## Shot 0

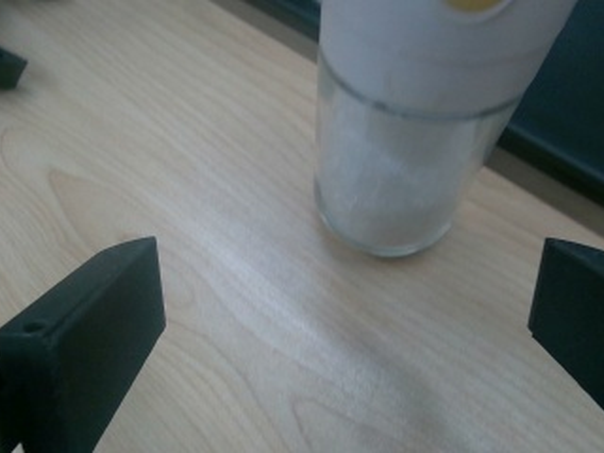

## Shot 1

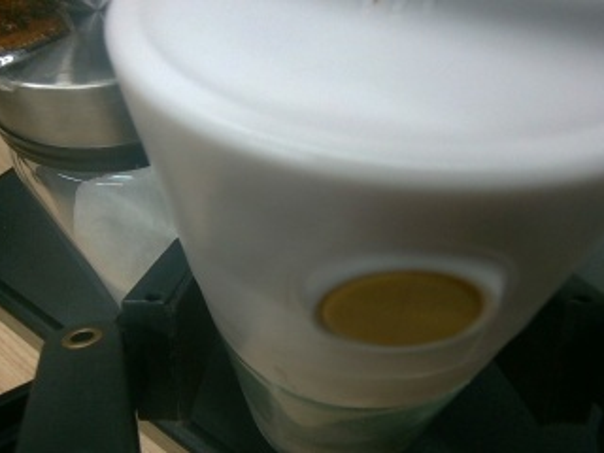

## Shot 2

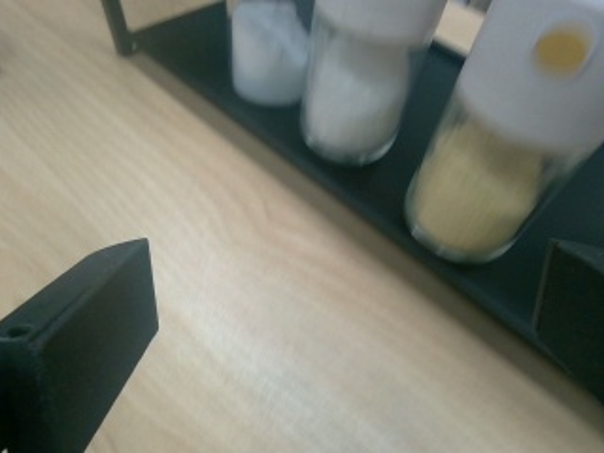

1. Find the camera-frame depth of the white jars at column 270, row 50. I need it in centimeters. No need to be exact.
Roughly 24 centimetres.
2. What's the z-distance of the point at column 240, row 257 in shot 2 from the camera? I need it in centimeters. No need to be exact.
About 20 centimetres.
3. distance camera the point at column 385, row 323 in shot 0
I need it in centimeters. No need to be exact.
About 13 centimetres.
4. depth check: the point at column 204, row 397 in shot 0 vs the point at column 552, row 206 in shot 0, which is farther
The point at column 552, row 206 in shot 0 is further.
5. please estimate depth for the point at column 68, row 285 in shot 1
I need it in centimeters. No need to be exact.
The point at column 68, row 285 in shot 1 sits about 18 centimetres away.
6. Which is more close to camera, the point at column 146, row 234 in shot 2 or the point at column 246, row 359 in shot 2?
Pretty sure it's the point at column 246, row 359 in shot 2.
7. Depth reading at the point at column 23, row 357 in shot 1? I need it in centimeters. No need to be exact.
That's 17 centimetres.
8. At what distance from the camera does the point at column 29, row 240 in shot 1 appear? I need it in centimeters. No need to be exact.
Somewhere near 20 centimetres.
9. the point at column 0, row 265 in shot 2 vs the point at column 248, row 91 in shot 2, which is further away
The point at column 248, row 91 in shot 2 is more distant.
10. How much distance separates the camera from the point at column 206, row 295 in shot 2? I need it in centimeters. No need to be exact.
It's roughly 19 centimetres from the lens.
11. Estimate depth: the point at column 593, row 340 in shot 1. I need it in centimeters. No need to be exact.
It's roughly 7 centimetres from the lens.
